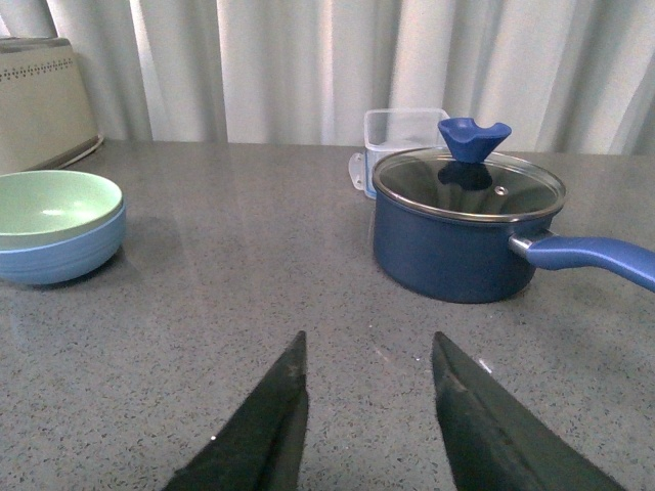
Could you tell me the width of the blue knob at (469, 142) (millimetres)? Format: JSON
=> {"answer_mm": 49}
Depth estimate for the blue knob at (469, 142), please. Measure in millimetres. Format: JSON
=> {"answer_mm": 341}
